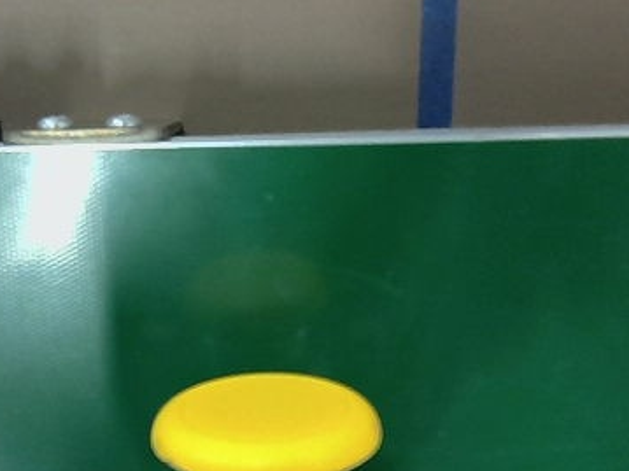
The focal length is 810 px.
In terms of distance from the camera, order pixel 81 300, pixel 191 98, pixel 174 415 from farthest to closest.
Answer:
pixel 191 98 > pixel 81 300 > pixel 174 415

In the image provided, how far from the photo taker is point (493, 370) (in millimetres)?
181

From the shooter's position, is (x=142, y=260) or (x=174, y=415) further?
(x=142, y=260)

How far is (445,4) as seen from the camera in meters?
0.231

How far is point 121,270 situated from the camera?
0.168 m

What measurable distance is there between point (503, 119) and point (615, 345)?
8.0 cm

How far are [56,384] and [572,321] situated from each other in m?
0.112

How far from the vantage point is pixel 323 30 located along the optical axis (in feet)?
0.752

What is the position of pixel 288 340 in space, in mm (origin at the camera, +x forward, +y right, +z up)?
(175, -6, -23)

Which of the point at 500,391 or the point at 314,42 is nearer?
the point at 500,391

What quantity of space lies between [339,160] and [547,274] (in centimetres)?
5.1

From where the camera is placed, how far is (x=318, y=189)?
0.169 metres

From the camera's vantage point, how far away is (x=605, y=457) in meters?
0.187

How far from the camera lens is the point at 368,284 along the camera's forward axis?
174mm

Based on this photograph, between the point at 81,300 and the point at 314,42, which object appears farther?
the point at 314,42

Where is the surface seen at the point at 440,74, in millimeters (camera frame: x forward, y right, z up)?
(234, 35, 45)

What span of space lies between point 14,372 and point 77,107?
3.41 inches

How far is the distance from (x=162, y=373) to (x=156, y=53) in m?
0.097

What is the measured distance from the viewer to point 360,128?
0.770 feet

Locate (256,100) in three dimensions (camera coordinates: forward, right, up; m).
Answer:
(0.230, -0.016, 0.038)

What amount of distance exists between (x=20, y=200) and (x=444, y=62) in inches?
4.99

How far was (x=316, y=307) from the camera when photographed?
17.4 centimetres

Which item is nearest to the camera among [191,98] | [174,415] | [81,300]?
[174,415]
